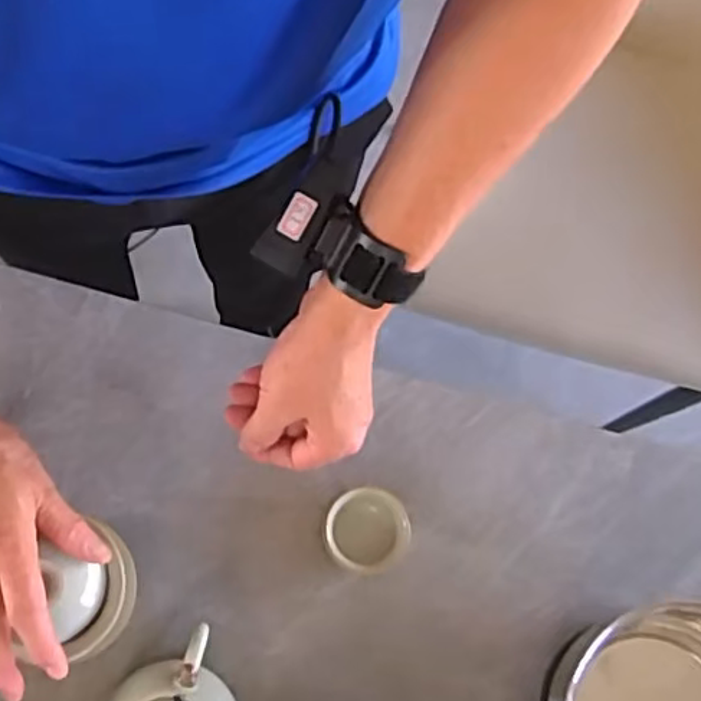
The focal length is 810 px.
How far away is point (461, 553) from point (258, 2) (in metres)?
0.414

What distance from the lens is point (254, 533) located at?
592 mm

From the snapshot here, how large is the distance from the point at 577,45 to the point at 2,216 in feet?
1.759

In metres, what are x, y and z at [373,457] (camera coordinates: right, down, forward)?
(0.013, 0.080, 0.619)

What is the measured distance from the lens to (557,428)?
0.651m

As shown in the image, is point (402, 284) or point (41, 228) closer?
point (402, 284)

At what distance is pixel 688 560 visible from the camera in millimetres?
634

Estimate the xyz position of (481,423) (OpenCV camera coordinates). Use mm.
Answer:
(95, 56, 640)

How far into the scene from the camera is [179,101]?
40.7 cm

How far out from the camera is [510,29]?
384mm

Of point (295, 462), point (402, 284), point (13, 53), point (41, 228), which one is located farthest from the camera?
point (41, 228)

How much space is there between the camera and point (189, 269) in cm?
139.8

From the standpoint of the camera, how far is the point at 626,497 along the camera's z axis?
64.8cm

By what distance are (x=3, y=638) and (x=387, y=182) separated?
1.178 feet

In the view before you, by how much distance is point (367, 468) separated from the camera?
615 millimetres

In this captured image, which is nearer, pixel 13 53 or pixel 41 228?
pixel 13 53

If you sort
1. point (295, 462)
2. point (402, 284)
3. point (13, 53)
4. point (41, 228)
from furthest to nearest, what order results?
1. point (41, 228)
2. point (295, 462)
3. point (402, 284)
4. point (13, 53)

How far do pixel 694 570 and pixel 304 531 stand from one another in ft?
0.936

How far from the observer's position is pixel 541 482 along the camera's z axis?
632 mm

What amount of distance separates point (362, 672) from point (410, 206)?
33.5cm

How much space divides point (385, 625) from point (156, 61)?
0.413 m

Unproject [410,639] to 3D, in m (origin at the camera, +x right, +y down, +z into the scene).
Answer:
(0.039, 0.206, 0.587)
